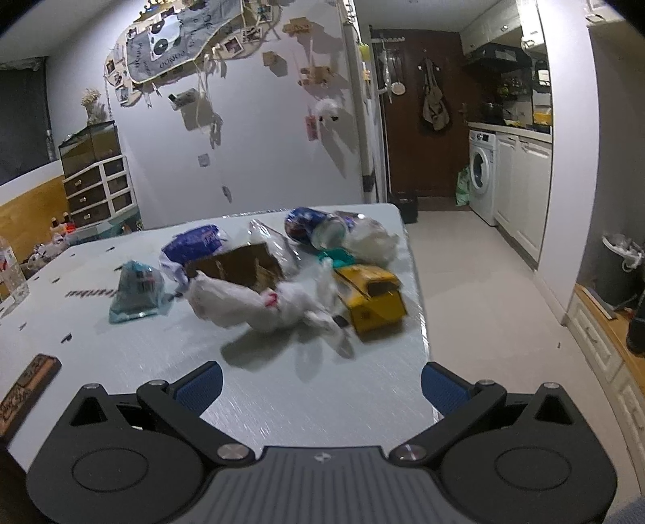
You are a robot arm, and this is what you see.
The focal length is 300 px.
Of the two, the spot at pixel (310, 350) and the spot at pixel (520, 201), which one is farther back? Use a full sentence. Of the spot at pixel (310, 350) and the spot at pixel (520, 201), the one sitting further away is the spot at pixel (520, 201).
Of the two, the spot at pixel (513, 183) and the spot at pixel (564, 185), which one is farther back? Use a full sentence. Of the spot at pixel (513, 183) and the spot at pixel (564, 185), the one sitting further away is the spot at pixel (513, 183).
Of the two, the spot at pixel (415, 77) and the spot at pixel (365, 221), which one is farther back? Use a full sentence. Of the spot at pixel (415, 77) and the spot at pixel (365, 221), the one sitting further away is the spot at pixel (415, 77).
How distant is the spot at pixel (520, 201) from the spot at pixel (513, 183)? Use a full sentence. The vector from the spot at pixel (513, 183) to the spot at pixel (520, 201) has a length of 0.6 ft.
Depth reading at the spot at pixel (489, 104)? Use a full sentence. The estimated depth of the spot at pixel (489, 104) from the camera is 6.8 ft.
